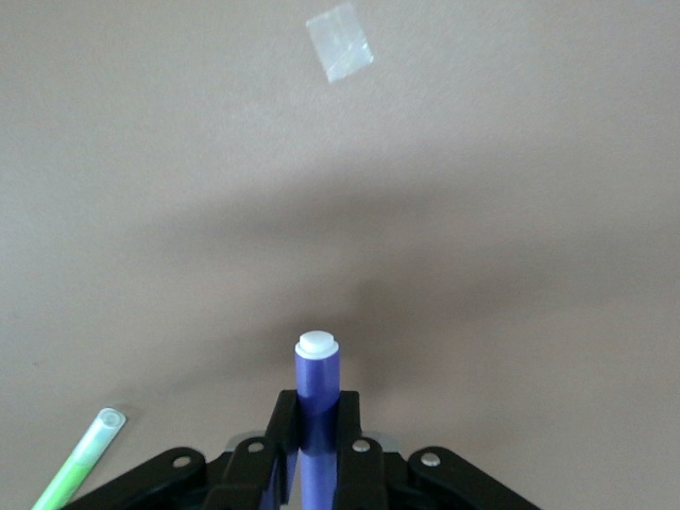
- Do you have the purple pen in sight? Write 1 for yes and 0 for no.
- 1
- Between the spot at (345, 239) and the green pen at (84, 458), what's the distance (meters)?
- About 0.210 m
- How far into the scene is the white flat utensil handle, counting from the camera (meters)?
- Not in frame
